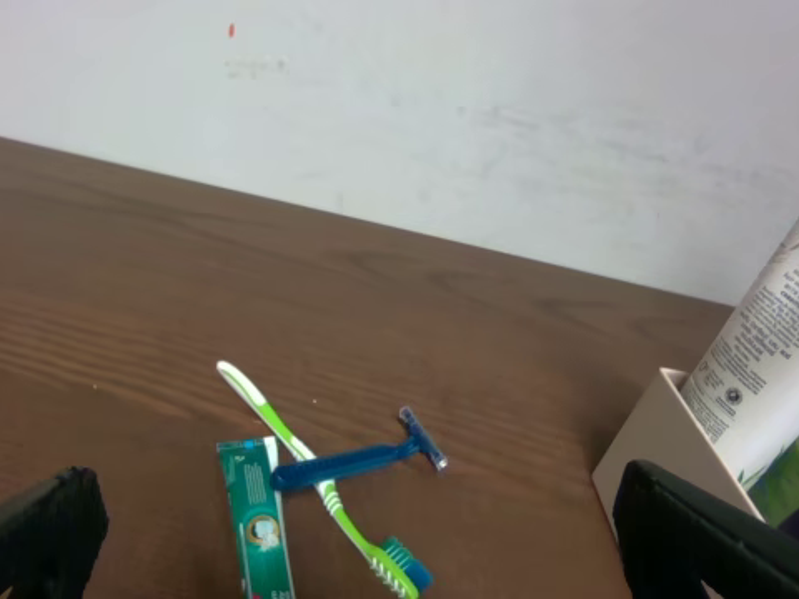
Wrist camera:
In the camera view, is neither 'the gripper is left of the tube' nor 'the tube is right of the gripper' false?
yes
Which word, right or left, makes 'the tube is not to the ___ of the gripper' true from the camera's view?
left
To spot the green toothpaste box at column 248, row 458 near the beginning of an edge-to-edge sweep of the photo, should the sweep begin at the left or right edge?
left
Sharing only one half of the picture, right or left, which half would mostly show the green toothpaste box at column 248, row 458?
left
